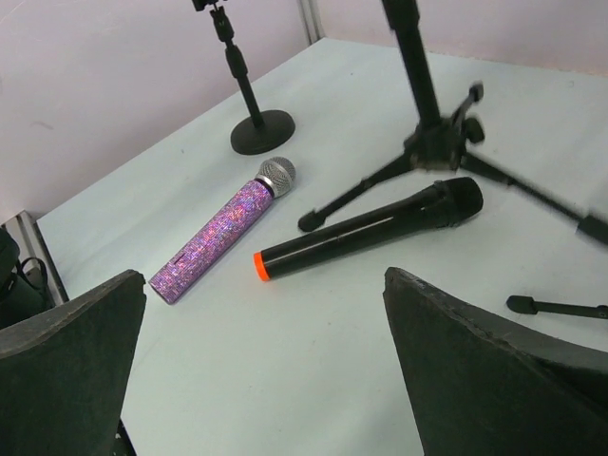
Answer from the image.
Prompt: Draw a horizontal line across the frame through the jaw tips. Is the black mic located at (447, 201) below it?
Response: No.

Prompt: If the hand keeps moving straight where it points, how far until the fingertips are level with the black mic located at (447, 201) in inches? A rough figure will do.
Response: 8 inches.

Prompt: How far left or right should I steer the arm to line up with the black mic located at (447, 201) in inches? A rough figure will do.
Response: 7 inches right.

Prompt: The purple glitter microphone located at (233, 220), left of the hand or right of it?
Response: Left.

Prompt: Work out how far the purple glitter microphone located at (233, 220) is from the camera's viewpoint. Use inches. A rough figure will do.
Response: 20 inches.

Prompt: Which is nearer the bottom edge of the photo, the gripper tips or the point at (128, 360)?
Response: The point at (128, 360).

